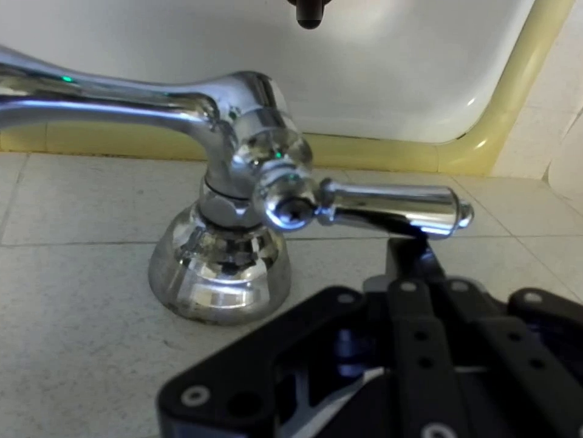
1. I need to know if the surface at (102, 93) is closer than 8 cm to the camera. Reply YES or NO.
NO
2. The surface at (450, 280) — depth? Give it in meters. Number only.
0.128
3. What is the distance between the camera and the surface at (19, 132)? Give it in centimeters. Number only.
28.3
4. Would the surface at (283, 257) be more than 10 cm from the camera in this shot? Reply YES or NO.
YES
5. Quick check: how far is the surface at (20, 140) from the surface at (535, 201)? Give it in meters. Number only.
0.401
